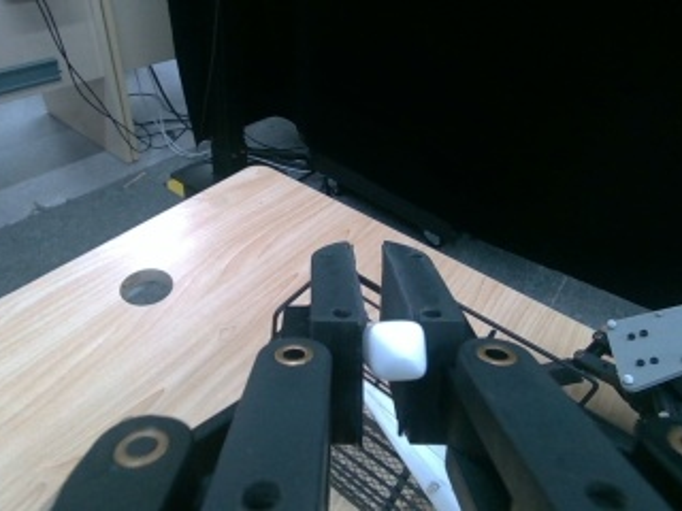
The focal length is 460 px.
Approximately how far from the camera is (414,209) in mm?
1476

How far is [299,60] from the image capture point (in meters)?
1.459

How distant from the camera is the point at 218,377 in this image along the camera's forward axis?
0.379m

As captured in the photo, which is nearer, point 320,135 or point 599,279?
point 599,279

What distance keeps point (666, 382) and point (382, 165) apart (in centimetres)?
124.8

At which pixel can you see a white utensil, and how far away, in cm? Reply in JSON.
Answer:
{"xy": [397, 350], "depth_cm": 7.7}

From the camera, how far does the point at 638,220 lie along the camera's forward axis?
111.5 centimetres

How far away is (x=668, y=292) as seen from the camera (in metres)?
1.167

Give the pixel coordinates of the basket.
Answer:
(346, 469)

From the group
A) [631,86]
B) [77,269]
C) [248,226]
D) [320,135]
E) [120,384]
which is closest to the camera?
[120,384]

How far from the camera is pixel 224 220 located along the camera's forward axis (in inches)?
21.06

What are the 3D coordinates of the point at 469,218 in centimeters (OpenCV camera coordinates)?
(37.7, -11.0, 138.0)

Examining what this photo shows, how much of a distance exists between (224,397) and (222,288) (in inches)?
4.82

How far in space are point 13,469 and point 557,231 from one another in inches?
49.22

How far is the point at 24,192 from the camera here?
1.454 m

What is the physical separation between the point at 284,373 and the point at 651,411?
315mm

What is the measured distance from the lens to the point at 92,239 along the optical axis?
1330 mm

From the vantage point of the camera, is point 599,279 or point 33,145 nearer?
point 599,279

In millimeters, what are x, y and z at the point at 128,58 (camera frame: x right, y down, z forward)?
(-693, -644, 1460)
